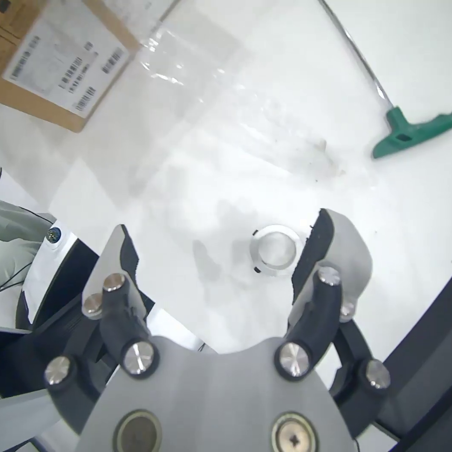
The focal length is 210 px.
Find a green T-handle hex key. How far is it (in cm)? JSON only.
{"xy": [405, 135], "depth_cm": 15.8}
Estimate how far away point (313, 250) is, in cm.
9.7
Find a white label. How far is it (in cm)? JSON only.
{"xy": [69, 58], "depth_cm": 19.4}
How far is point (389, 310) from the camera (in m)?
0.176
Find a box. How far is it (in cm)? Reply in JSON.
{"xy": [49, 60], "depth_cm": 18.3}
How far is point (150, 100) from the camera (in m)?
0.239
